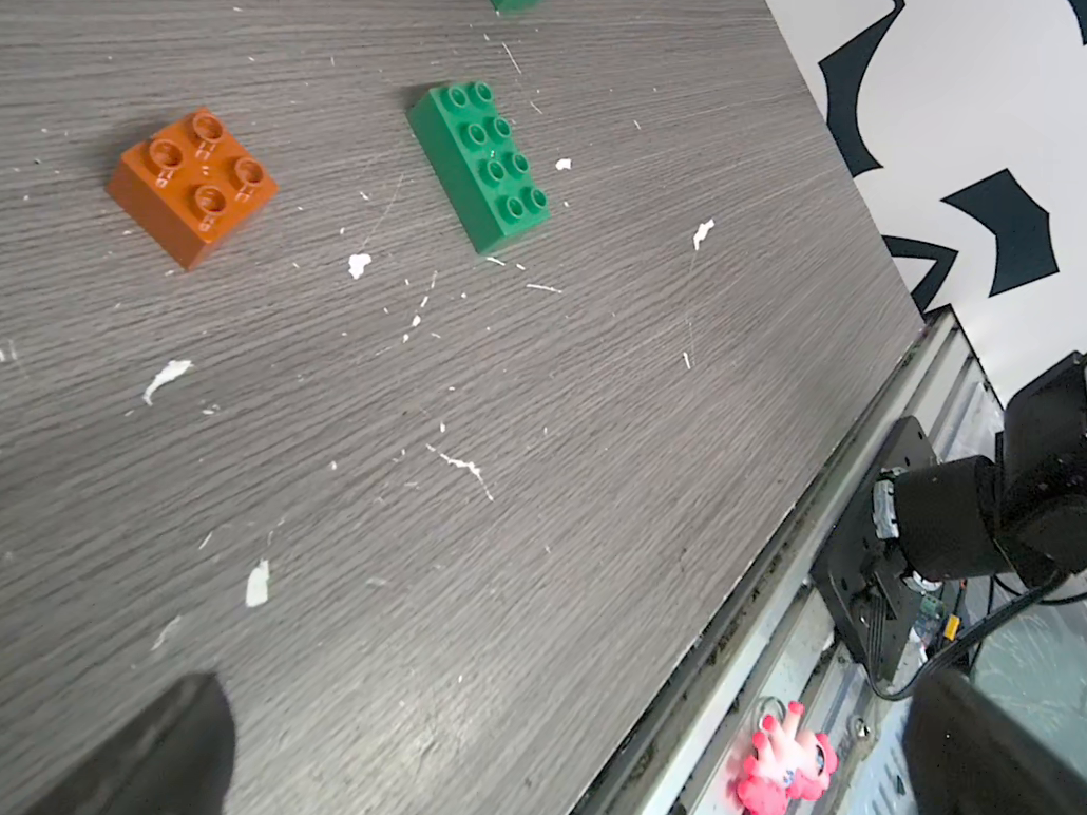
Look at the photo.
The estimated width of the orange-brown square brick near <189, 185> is 3.6 cm.
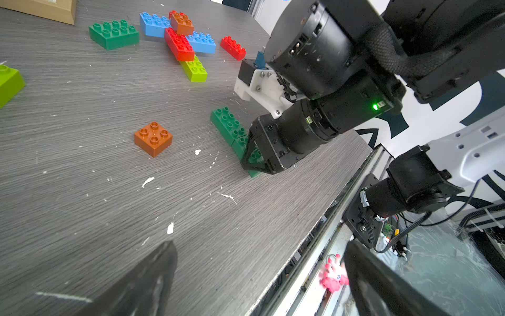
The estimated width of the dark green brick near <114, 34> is 4.6 cm.
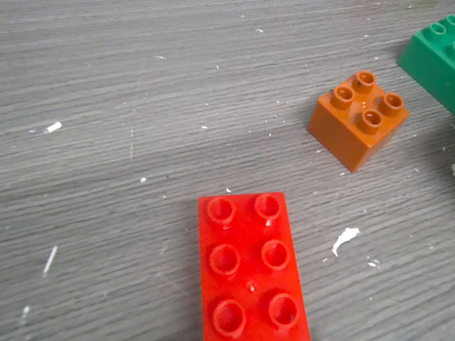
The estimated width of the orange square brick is 3.6 cm.
